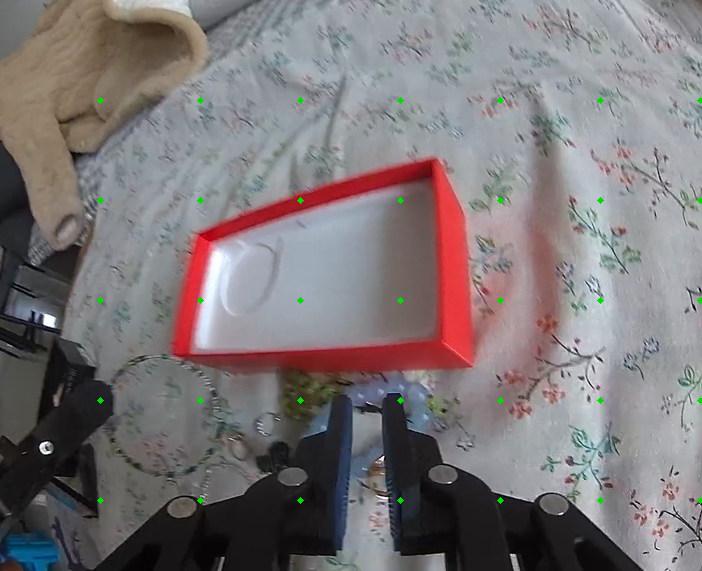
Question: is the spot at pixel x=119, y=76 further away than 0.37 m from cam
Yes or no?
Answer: yes

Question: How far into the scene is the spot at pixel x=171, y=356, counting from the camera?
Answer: ~0.298 m

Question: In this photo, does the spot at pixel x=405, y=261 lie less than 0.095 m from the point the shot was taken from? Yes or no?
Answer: no

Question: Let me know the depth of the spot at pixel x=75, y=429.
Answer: ~0.102 m

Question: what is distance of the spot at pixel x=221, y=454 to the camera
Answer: ~0.241 m

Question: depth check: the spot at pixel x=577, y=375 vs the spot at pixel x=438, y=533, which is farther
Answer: the spot at pixel x=577, y=375

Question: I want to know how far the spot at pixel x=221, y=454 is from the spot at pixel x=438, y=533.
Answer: ~0.227 m

